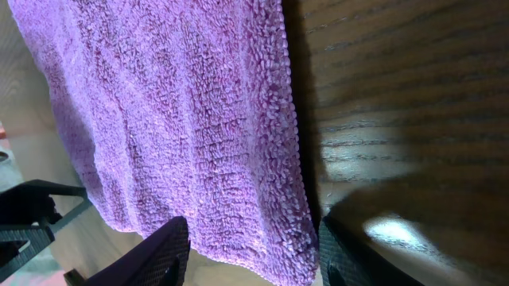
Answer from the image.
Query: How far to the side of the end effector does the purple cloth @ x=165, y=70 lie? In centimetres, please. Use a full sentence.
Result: Compared with the fingertips, the purple cloth @ x=165, y=70 sits off to the side by 4.4 cm to the left.
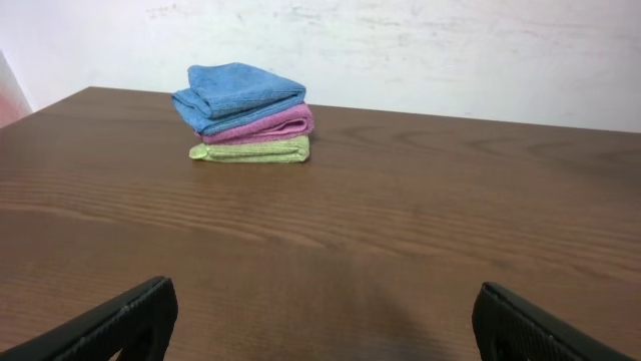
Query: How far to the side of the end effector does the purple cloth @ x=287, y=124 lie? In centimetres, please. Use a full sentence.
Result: Compared with the fingertips, the purple cloth @ x=287, y=124 sits off to the side by 4.9 cm to the left.
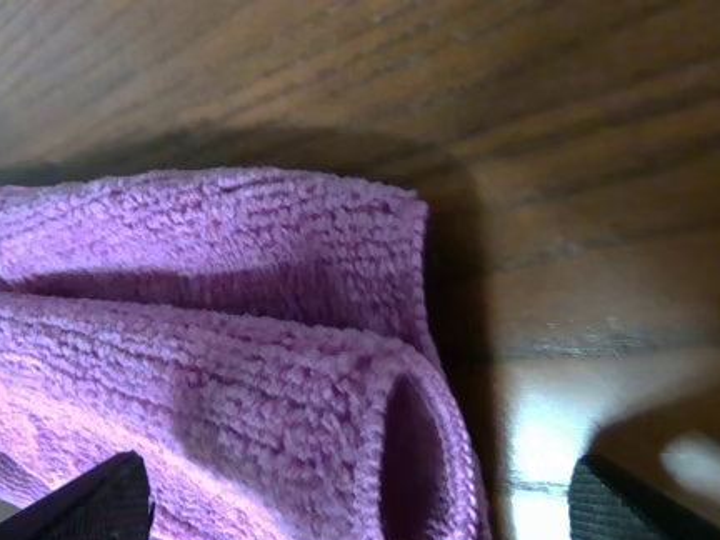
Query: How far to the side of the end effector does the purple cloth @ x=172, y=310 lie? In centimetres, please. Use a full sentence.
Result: Compared with the fingertips, the purple cloth @ x=172, y=310 sits off to the side by 4.0 cm to the left.
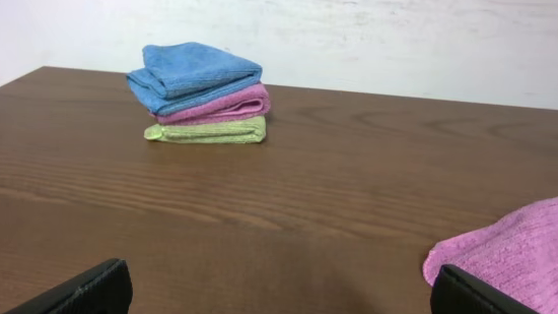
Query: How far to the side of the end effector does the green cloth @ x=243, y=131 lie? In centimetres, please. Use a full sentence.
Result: Compared with the fingertips, the green cloth @ x=243, y=131 sits off to the side by 4.7 cm to the left.
